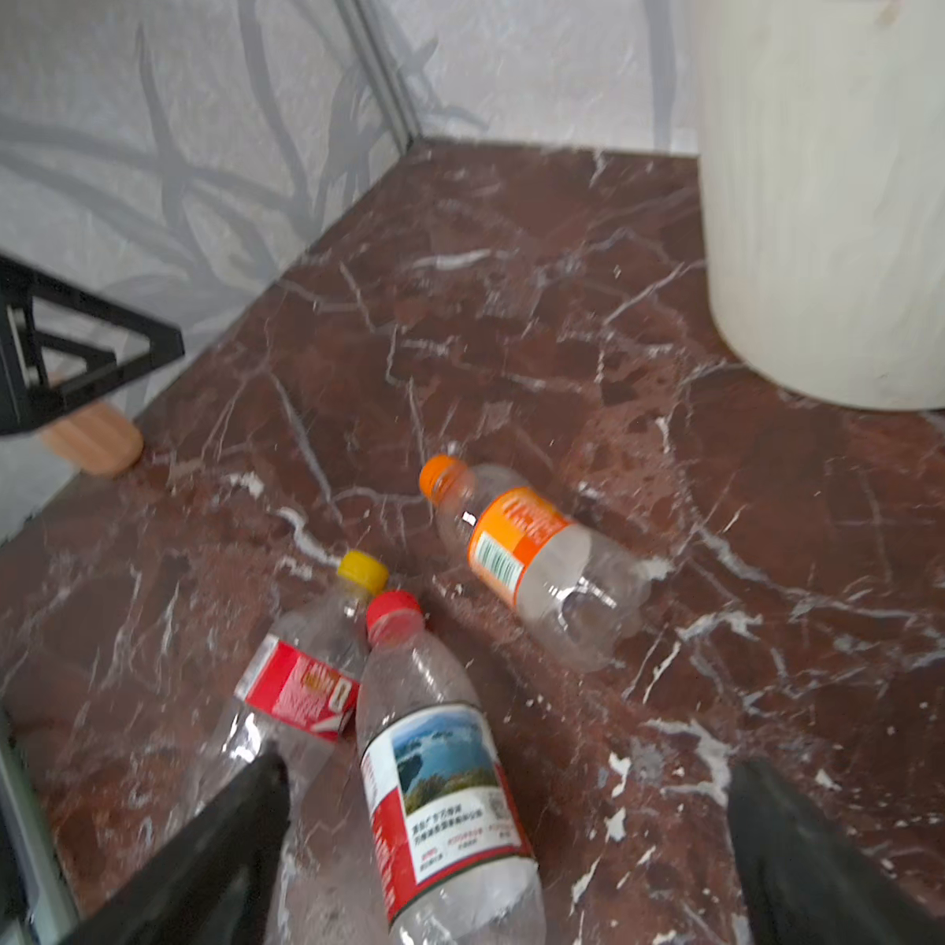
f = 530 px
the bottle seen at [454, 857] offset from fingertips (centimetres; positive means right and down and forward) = -1.5, +12.2, +5.6
